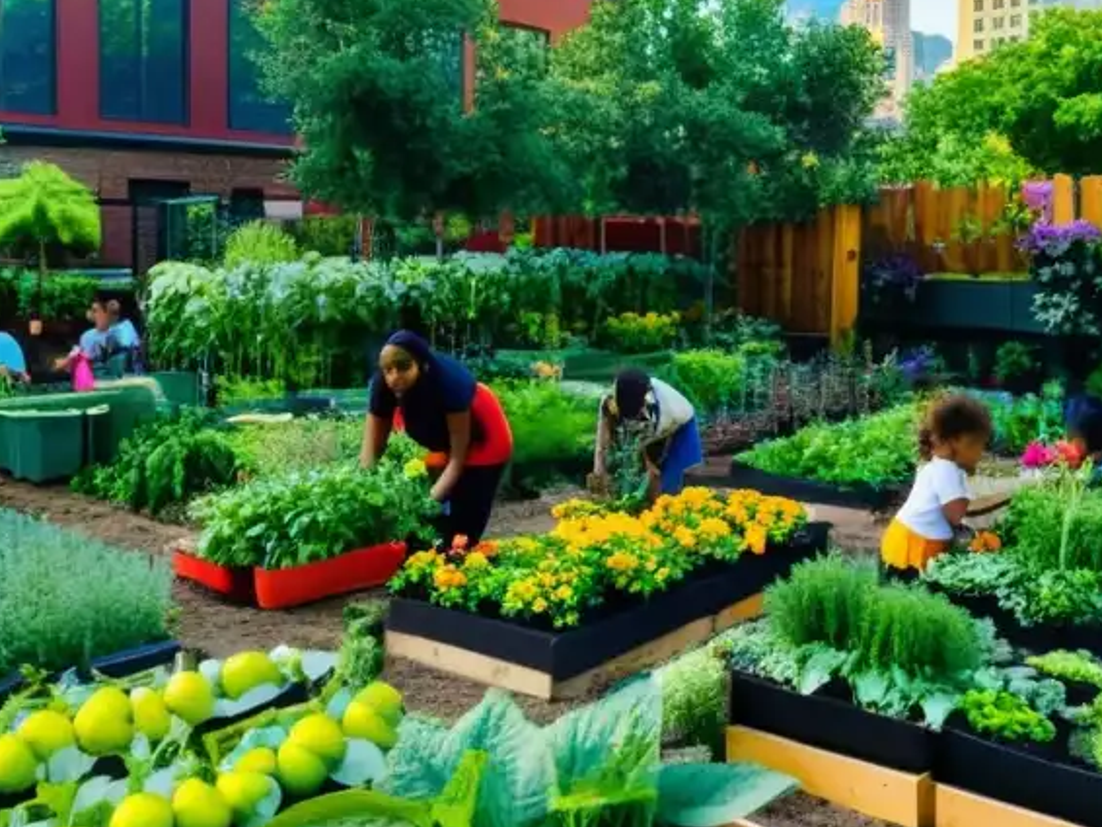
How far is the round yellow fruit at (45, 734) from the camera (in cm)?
270.7
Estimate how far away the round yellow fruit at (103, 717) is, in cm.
275.4
